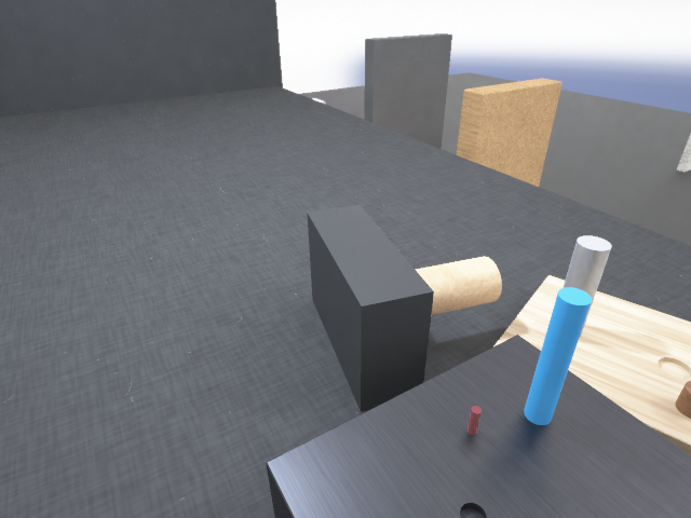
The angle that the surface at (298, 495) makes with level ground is 0°.
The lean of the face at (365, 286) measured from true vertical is 90°.
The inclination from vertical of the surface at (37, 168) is 90°.
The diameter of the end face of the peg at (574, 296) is 1.2 cm.
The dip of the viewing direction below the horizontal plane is 31°.
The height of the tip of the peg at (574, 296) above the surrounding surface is 6.5 cm.
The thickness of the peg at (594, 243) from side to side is 1.9 cm.
